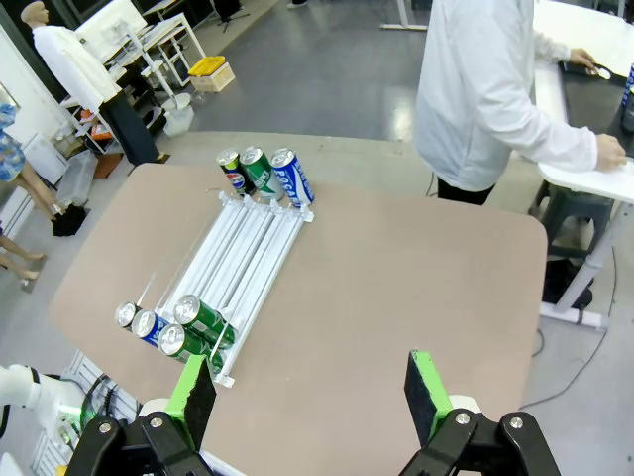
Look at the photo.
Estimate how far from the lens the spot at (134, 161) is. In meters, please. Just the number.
2.560
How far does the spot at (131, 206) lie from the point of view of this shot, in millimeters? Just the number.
974
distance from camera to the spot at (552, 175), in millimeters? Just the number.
643
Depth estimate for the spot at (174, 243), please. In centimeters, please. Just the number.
82.6
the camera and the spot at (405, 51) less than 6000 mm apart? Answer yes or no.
yes
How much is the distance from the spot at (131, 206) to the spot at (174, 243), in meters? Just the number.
0.281
